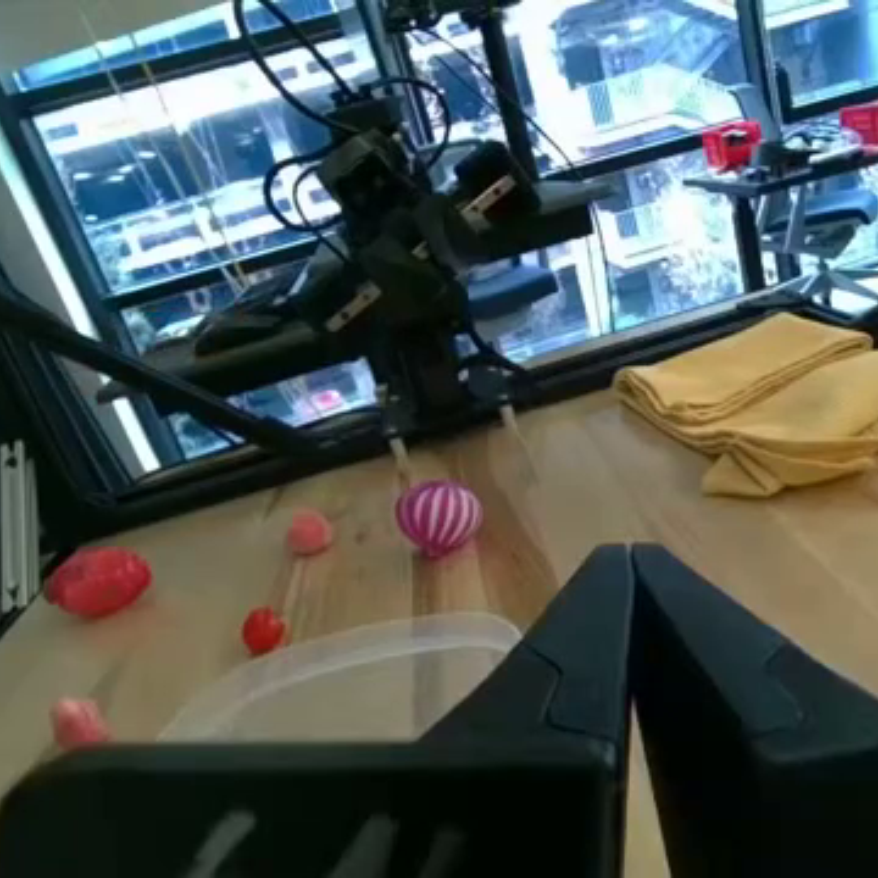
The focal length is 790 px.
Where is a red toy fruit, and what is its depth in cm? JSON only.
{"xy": [98, 581], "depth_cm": 55.5}
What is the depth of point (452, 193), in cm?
56.0
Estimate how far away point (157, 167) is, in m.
3.223
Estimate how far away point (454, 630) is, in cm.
43.9
